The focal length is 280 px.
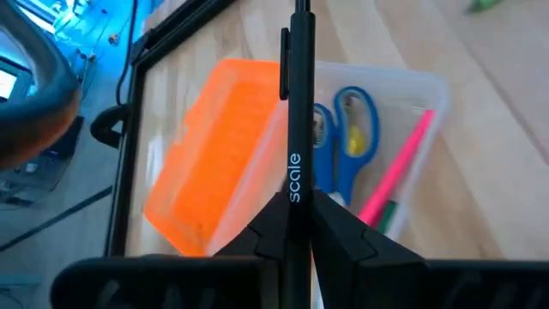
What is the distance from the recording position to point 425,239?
0.192 meters

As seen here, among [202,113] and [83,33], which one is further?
[83,33]

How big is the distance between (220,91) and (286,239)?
0.305m

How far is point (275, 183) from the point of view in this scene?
0.892 feet

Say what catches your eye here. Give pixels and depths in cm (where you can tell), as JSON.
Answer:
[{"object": "black pen", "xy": [297, 102], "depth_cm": 10.0}, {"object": "printed word", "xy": [295, 184], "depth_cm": 9.7}, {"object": "pink pen", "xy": [399, 168], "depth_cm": 20.4}, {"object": "clear box", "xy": [416, 90]}]

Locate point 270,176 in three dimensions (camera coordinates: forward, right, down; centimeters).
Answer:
(26.8, -0.6, 1.8)

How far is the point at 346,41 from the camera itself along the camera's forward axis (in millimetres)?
292

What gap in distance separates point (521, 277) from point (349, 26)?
1.011 ft

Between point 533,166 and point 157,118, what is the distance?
45.6 cm

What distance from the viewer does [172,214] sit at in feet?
1.092

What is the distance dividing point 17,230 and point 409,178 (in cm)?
387.4

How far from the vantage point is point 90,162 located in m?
2.479

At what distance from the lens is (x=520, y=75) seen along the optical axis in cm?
19.5

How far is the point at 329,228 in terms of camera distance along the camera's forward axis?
0.244 ft

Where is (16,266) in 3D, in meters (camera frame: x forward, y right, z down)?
(2.564, -2.416, 1.012)

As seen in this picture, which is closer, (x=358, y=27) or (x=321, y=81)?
(x=321, y=81)

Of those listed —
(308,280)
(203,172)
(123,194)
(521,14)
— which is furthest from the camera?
(123,194)

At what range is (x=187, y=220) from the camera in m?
0.323
